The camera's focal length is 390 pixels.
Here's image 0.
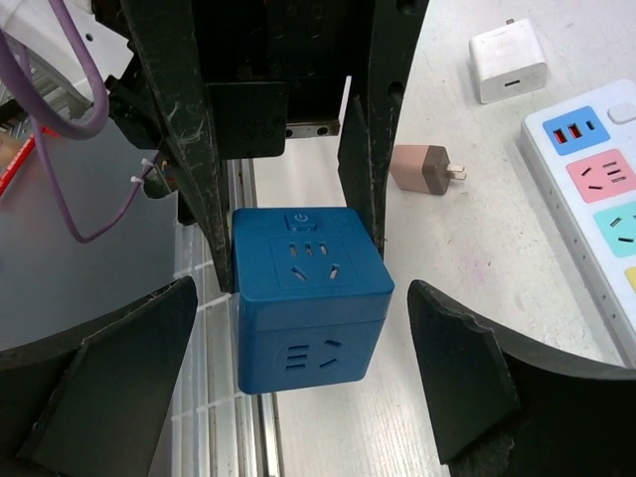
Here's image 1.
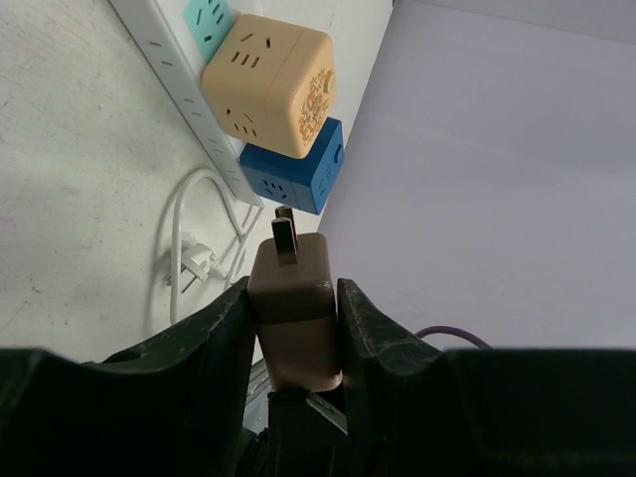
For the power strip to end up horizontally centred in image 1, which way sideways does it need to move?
Right.

